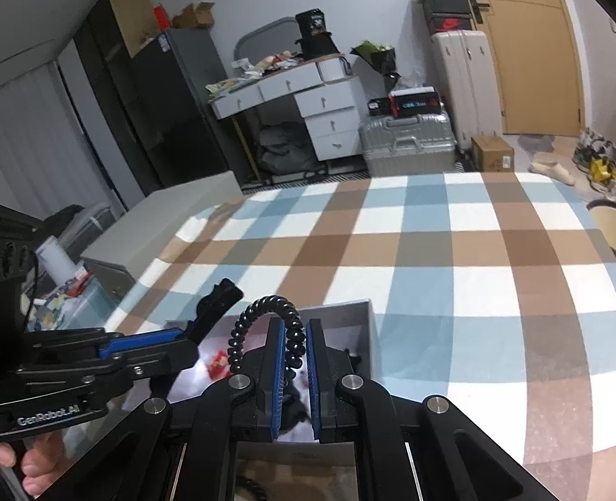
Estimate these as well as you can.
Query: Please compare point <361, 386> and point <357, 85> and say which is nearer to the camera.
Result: Point <361, 386>
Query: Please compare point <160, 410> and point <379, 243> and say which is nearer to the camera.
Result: Point <160, 410>
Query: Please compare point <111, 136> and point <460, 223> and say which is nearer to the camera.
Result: Point <460, 223>
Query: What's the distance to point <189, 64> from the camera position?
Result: 1.530 metres
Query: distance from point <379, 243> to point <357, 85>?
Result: 1.564 metres
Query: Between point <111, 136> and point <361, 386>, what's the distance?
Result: 3.147 metres
